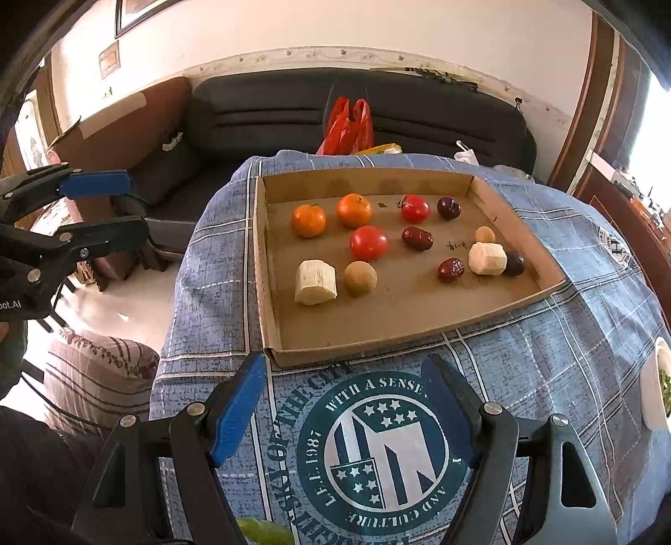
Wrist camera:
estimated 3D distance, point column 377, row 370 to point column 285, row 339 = 71 mm
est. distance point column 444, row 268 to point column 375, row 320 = 83 mm
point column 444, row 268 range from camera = 222 mm
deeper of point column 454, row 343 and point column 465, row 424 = point column 454, row 343
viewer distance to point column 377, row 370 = 178 mm
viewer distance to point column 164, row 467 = 111 mm
